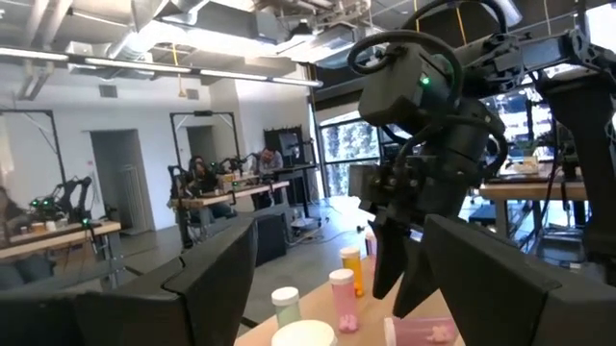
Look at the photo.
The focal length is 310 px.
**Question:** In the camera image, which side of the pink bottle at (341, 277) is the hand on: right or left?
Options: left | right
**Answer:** left

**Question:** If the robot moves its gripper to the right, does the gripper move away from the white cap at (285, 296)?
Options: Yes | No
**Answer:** Yes

